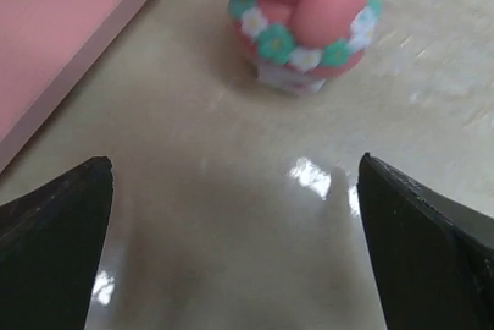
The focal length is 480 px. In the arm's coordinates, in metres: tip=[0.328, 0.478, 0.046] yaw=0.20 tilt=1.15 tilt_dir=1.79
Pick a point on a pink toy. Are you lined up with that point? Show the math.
Pink toy: at (305, 5)
Where the gripper would land if lowered vertically: (237, 178)
Offset right in the image ≈ 0.020 m
Offset up in the image ≈ 0.035 m
Image right, in the arm's axes = (cos(yaw), sin(yaw)) = (cos(0.20), sin(0.20)) = (0.980, 0.199)
Image up, in the arm's axes = (-sin(yaw), cos(yaw)) = (-0.199, 0.980)
Move = offset right × image right + offset up × image up = 0.020 × (0.980, 0.199) + 0.035 × (-0.199, 0.980) = (0.013, 0.038) m
Target = tip + move = (0.328, 0.478) + (0.013, 0.038) = (0.341, 0.516) m
Length of the move = √(0.013² + 0.038²) = 0.040 m
Lined up (within 0.02 m)? 0.040 ≥ 0.02, so no
